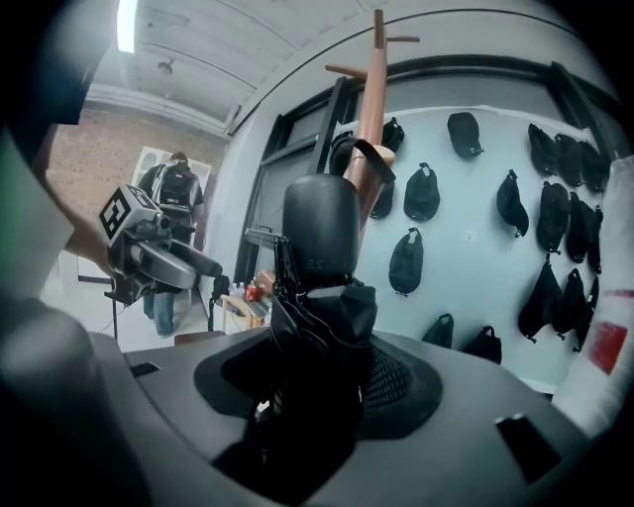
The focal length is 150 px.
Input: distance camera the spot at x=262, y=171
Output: Approx. 146.9 centimeters.
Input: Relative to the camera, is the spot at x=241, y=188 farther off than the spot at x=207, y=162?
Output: Nope.
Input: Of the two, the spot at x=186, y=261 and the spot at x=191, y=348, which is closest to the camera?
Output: The spot at x=191, y=348.
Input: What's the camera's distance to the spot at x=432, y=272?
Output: Approx. 52.2 centimeters.
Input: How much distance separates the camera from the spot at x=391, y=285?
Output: Approx. 61.8 centimeters.
